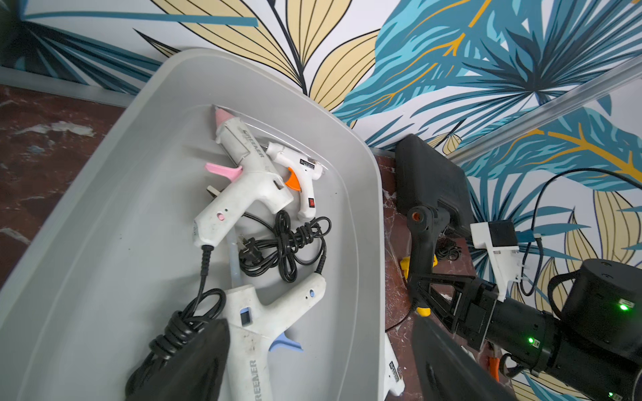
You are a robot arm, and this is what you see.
How far is the pink trigger at x=232, y=173 displaced sideways from the gripper fingers?
A: 0.12 meters to the left
B: 0.12 meters to the right
Answer:
A
How far is the white glue gun at x=257, y=181 displaced sideways from the gripper fingers?
A: 0.09 meters to the right
B: 0.09 meters to the left
Answer:
B
How far forward until the jaws are level with the pink trigger at x=232, y=173?
A: 0.05 meters
B: 0.22 meters
C: 0.47 meters
D: 0.10 meters
Answer:
B
How far ahead of the fingertips is the white glue gun at x=257, y=181, measured along the gripper's pointing direction?
A: 0.47 meters
B: 0.10 meters
C: 0.22 meters
D: 0.05 meters
Answer:
C
